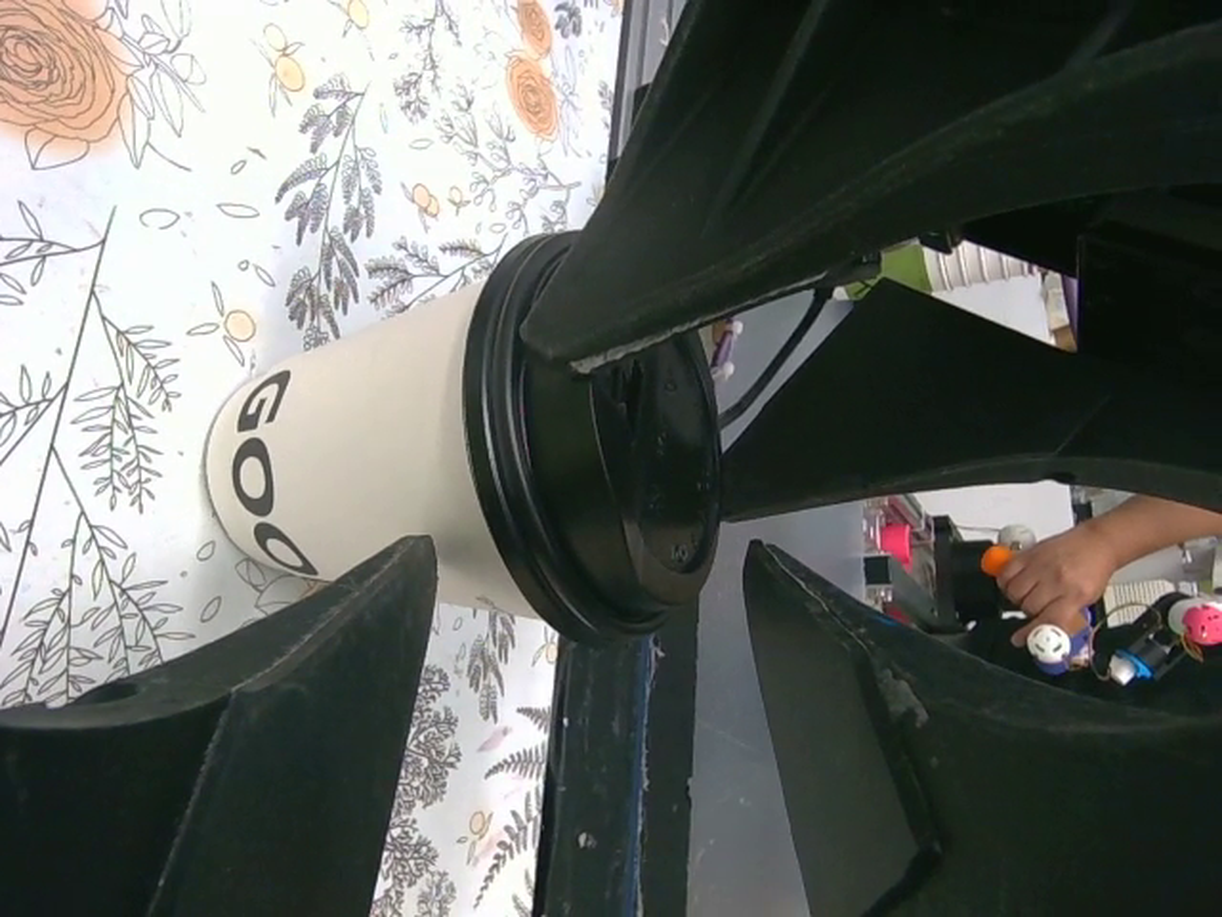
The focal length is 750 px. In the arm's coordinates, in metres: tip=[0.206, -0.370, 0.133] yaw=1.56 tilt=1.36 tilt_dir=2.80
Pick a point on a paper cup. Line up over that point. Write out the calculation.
Paper cup: at (422, 425)
Going straight down, the gripper lands at: (589, 555)
Offset right in the picture ≈ -0.030 m
Offset up in the picture ≈ 0.023 m
Picture right, in the arm's axes = (cos(yaw), sin(yaw)) = (cos(1.56), sin(1.56)) = (0.011, 1.000)
Picture up, in the arm's axes = (-sin(yaw), cos(yaw)) = (-1.000, 0.011)
Move = offset right × picture right + offset up × picture up = -0.030 × (0.011, 1.000) + 0.023 × (-1.000, 0.011) = (-0.023, -0.030) m
Target = tip + move = (0.206, -0.370) + (-0.023, -0.030) = (0.183, -0.400) m
Length of the move = √((-0.023)² + (-0.030)²) = 0.038 m
Lined up already (within 0.02 m)? 0.038 ≥ 0.02, so no
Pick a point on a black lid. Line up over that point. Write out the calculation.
Black lid: at (596, 467)
Going straight down, the gripper lands at: (589, 555)
Offset right in the picture ≈ -0.020 m
Offset up in the picture ≈ 0.012 m
Picture right, in the arm's axes = (cos(yaw), sin(yaw)) = (cos(1.56), sin(1.56)) = (0.011, 1.000)
Picture up, in the arm's axes = (-sin(yaw), cos(yaw)) = (-1.000, 0.011)
Move = offset right × picture right + offset up × picture up = -0.020 × (0.011, 1.000) + 0.012 × (-1.000, 0.011) = (-0.012, -0.020) m
Target = tip + move = (0.206, -0.370) + (-0.012, -0.020) = (0.194, -0.390) m
Length of the move = √((-0.012)² + (-0.020)²) = 0.023 m
Lined up already (within 0.02 m)? 0.023 ≥ 0.02, so no
